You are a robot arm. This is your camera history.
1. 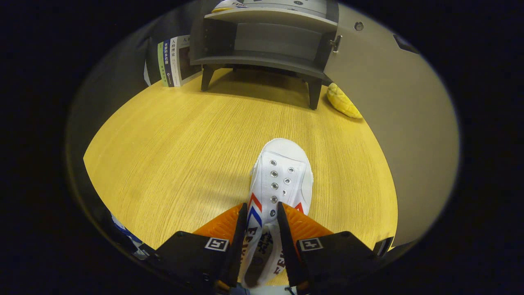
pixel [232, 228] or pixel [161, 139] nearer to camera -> Pixel [232, 228]
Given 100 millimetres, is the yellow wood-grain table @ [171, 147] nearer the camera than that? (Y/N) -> N
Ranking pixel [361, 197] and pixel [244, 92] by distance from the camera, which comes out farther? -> Pixel [244, 92]
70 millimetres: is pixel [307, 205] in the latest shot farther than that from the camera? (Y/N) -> Y
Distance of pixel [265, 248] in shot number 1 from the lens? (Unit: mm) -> About 100 millimetres
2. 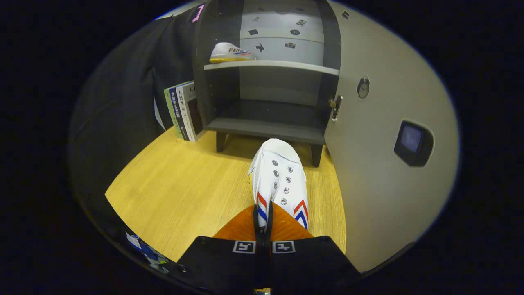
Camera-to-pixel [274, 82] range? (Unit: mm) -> About 466 millimetres
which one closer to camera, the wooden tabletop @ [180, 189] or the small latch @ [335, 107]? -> The small latch
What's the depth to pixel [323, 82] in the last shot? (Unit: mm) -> About 386 millimetres
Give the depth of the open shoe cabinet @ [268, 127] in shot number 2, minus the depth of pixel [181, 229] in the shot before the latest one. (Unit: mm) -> 222 millimetres
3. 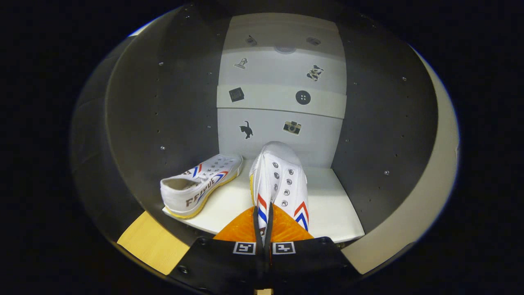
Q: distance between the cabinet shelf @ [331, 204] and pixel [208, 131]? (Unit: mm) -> About 335 millimetres
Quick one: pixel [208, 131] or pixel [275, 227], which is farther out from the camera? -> Pixel [208, 131]
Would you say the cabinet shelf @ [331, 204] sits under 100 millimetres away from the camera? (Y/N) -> N
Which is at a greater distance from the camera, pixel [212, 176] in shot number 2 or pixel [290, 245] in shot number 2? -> Pixel [212, 176] in shot number 2
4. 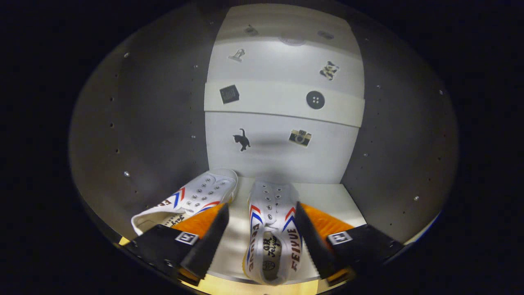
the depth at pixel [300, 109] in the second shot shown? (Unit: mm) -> About 458 millimetres
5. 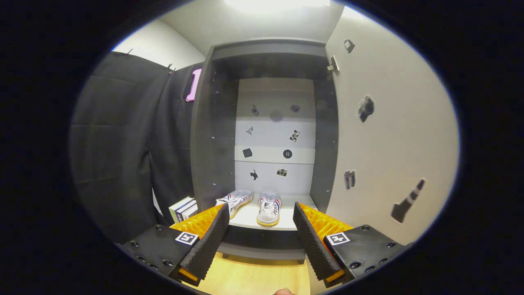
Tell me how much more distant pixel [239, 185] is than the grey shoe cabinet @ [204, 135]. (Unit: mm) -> About 243 millimetres
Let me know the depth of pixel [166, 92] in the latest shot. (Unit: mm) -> About 731 millimetres
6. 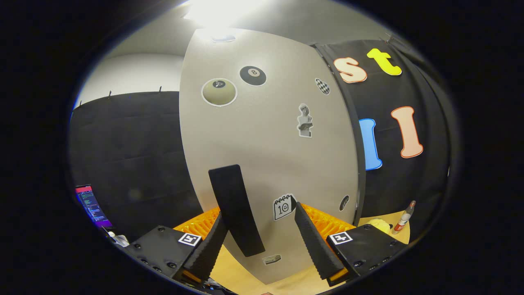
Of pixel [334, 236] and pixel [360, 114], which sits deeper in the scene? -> Pixel [360, 114]
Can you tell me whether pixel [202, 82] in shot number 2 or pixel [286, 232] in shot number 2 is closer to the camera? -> Pixel [286, 232] in shot number 2
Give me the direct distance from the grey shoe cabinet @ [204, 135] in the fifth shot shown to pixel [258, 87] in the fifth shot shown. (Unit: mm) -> About 376 millimetres
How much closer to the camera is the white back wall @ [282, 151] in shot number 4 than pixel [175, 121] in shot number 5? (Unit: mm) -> 474 millimetres
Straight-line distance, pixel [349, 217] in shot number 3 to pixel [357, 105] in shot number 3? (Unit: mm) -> About 259 millimetres
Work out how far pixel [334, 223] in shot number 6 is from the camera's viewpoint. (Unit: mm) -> About 89 millimetres
